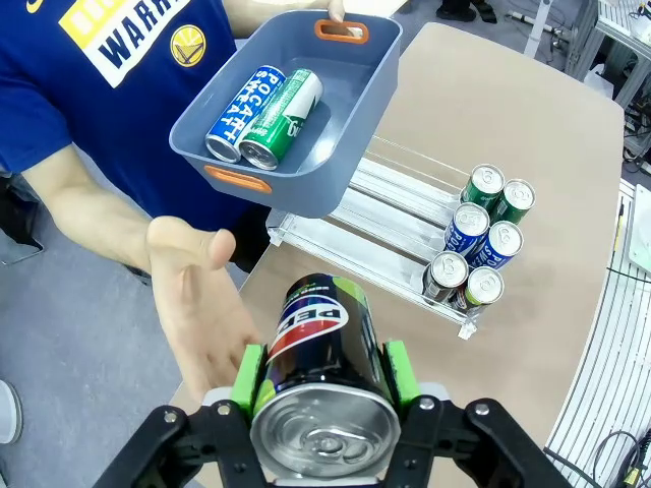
Q: Distance of the spot at [247, 186] from the lens?
Options: 4.5in | 8.4in | 29.2in | 15.6in
A: 15.6in
Q: is the spot at [89, 391] further away than 100in from cam
Options: No | Yes
A: No
Q: how far away is the spot at [608, 133] from the spot at [97, 381]
Options: 29.9in | 85.8in | 17.7in | 50.7in
A: 85.8in
Q: Say which is more distant from the camera: the spot at [608, 133] or the spot at [48, 100].
Options: the spot at [608, 133] | the spot at [48, 100]
A: the spot at [608, 133]
Q: Depth to the spot at [300, 405], please.
Options: 4.3in | 1.5in | 2.5in
A: 4.3in
Q: depth from camera for the spot at [97, 381]
Options: 57.4in | 86.4in
A: 57.4in
Q: Tell me the distance from the viewpoint to the spot at [206, 65].
Options: 2.0in | 19.9in | 4.3in | 9.2in
A: 19.9in
Q: Measure the spot at [206, 65] to the spot at [48, 100], straight line.
Options: 3.5in | 5.9in | 10.0in | 2.1in
A: 10.0in
